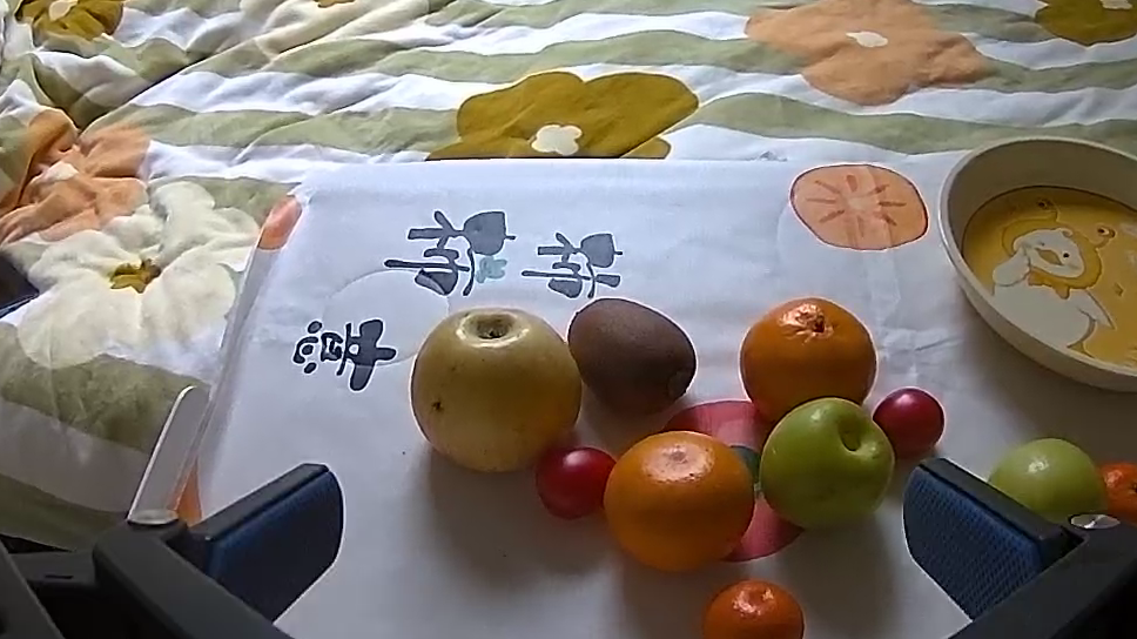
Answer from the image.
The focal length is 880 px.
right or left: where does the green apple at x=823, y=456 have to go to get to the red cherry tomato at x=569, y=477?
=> left
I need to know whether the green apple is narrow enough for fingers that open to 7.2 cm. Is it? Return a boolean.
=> true
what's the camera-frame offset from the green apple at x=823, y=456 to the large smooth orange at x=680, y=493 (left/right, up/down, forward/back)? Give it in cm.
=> left 5.5 cm; down 1.2 cm; back 0.5 cm
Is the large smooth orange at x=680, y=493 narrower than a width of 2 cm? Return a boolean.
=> false
